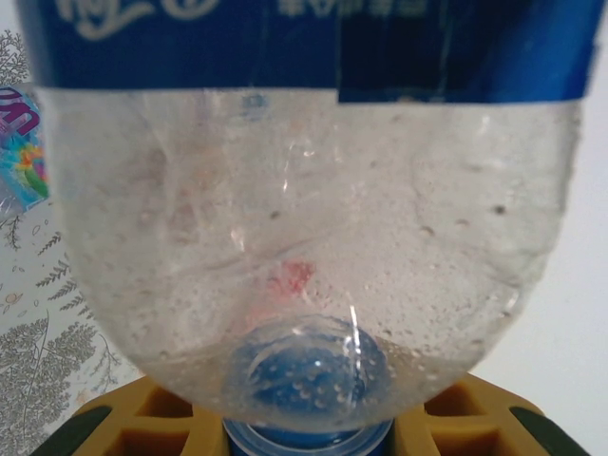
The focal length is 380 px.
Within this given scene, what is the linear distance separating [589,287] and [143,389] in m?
0.674

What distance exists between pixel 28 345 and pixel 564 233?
2.288ft

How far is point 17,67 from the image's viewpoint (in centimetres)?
24.8

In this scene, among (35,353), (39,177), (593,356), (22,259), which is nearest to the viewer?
(39,177)

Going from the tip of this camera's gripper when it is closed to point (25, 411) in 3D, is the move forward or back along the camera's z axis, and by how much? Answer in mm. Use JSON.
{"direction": "forward", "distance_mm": 252}

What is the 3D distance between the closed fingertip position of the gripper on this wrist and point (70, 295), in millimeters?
332

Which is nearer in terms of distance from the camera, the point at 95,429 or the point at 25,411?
the point at 95,429

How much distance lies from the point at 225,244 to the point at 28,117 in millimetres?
183

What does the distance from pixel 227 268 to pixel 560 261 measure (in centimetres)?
61.7

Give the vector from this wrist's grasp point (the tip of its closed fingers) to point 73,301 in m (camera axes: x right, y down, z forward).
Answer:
(-0.217, 0.036, 0.254)

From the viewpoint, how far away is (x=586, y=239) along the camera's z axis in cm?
56.3

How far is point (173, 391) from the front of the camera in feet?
0.235

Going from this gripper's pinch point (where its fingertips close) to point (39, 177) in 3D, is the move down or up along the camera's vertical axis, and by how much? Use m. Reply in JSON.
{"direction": "up", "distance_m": 0.065}

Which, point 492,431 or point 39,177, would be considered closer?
point 492,431

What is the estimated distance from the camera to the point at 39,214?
293 millimetres

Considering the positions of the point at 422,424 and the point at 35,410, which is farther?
the point at 35,410

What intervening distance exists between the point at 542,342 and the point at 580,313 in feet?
0.229

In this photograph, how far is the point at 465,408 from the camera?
67 millimetres

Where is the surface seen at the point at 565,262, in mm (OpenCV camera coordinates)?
(402, 55, 572)

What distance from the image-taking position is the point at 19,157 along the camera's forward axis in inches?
8.70

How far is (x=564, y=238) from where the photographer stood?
0.574 m

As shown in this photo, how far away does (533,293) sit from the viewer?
58.9cm

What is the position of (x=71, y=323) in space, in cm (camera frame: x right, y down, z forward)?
(-22.3, 9.2, 35.4)

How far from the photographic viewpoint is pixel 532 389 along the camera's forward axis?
1.919 feet

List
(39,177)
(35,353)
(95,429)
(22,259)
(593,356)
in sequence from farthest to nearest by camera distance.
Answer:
(593,356)
(35,353)
(22,259)
(39,177)
(95,429)

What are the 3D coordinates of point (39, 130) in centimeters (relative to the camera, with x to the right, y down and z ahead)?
(-16.2, -5.9, 22.6)
